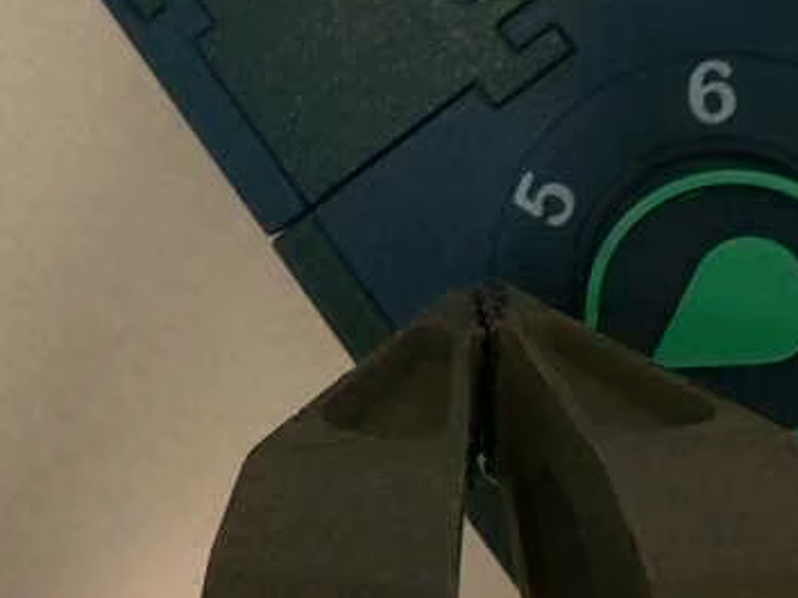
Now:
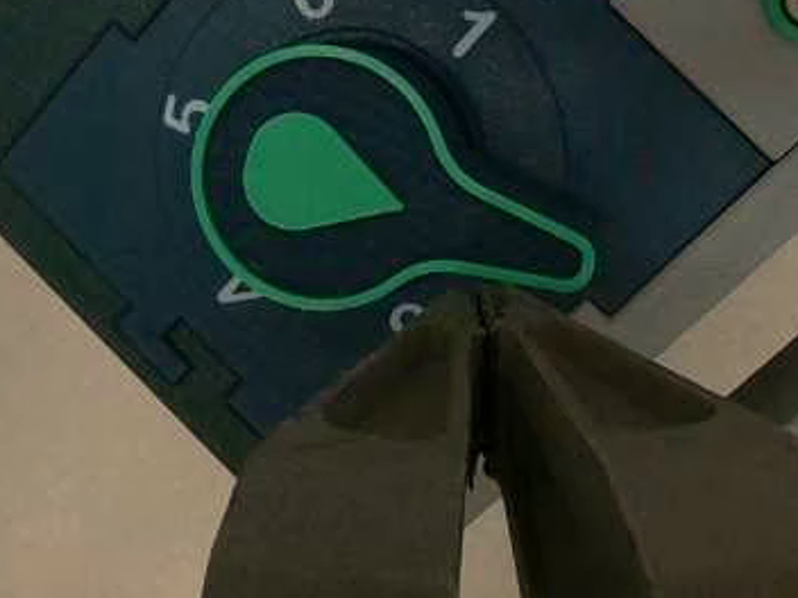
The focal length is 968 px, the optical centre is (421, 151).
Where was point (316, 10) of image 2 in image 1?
[712, 113]
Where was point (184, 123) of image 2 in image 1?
[538, 206]
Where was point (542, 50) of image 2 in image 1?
out of view
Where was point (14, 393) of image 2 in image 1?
[168, 404]
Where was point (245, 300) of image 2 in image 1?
hidden
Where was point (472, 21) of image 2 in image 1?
out of view
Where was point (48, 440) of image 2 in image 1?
[195, 459]
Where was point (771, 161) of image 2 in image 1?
out of view
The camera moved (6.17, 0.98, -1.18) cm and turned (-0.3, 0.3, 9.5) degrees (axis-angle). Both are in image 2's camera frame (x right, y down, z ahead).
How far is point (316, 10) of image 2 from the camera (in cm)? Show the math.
Match in image 1: (712, 113)
Lens distortion: small
Corrected for the turn = (712, 113) rotated by (0.3, -0.3, -9.5) degrees = (696, 61)
Shift in x = 696 - 316 = 380 px
Pixels from centre = 696 - 421 = 275 px
Depth = (focal length · move right - pixels from centre · move ahead) / shift = (968 · 6.17 - 275 · (-1.18)) / 380 = (5972.56 - (-324.5)) / 380 = 6297.06 / 380 = 16.6 cm
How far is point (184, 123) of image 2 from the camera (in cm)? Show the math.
Match in image 1: (538, 206)
Lens distortion: small
Corrected for the turn = (538, 206) rotated by (0.3, -0.3, -9.5) degrees = (540, 181)
Shift in x = 540 - 184 = 356 px
Pixels from centre = 540 - 421 = 119 px
Depth = (focal length · move right - pixels from centre · move ahead) / shift = (968 · 6.17 - 119 · (-1.18)) / 356 = (5972.56 - (-140.42)) / 356 = 6112.98 / 356 = 17.2 cm
